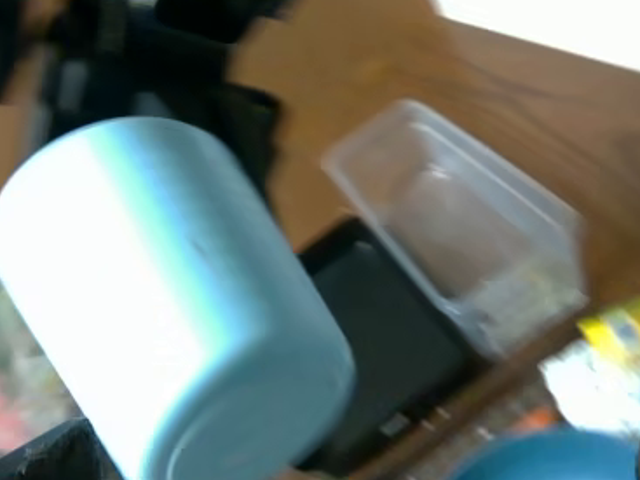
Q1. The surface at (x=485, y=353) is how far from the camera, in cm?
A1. about 47.8 cm

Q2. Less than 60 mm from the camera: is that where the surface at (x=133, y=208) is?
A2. no

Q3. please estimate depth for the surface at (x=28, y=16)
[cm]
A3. about 25.3 cm

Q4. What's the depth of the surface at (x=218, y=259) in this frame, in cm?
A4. about 13.6 cm

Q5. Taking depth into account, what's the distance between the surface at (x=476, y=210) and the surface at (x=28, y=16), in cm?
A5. about 48.2 cm

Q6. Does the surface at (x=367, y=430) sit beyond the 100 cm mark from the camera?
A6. no

